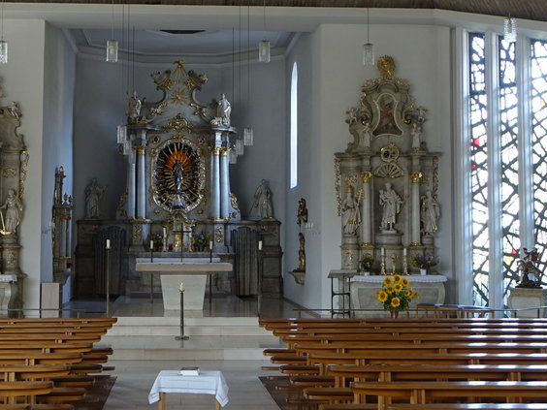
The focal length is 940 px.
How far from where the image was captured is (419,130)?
17321mm

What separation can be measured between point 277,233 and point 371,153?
5223 mm

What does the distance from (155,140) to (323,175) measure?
567cm

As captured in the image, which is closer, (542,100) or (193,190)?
(542,100)

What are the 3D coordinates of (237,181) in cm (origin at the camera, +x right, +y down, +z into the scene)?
(-90, -58, 2310)

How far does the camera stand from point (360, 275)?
54.4ft

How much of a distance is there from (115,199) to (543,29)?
1144 centimetres

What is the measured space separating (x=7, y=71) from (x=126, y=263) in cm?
617

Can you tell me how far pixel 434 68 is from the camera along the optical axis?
57.8ft

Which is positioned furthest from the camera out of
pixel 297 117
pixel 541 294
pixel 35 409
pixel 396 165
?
pixel 297 117

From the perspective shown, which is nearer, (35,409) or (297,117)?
(35,409)

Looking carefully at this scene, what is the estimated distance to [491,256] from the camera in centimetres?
1655

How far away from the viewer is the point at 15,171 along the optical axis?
54.7 feet

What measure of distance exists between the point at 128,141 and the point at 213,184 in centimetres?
223

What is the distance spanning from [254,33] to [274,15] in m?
4.33

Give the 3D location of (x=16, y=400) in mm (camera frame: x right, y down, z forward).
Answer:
(-1675, 1274, 6047)

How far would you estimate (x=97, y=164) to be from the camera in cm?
2255

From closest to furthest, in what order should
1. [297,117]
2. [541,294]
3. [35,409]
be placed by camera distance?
[35,409] < [541,294] < [297,117]

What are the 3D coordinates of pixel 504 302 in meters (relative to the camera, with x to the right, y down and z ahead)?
(3.90, 1.65, 16.30)

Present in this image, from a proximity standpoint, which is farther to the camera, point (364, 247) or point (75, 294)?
point (75, 294)

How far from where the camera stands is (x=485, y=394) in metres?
4.92

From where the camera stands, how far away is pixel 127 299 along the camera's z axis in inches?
809

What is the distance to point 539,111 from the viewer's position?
15.8 meters
